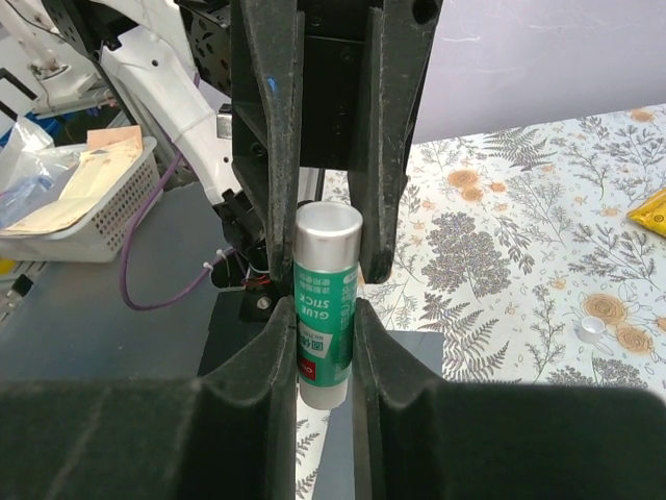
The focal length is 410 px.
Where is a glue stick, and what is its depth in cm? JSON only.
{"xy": [327, 245], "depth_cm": 10.6}
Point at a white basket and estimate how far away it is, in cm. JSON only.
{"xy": [94, 240], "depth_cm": 64.1}
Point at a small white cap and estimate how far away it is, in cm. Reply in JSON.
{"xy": [329, 400], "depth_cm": 13.4}
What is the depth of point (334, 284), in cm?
11.2
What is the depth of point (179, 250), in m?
0.673
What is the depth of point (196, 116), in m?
0.450
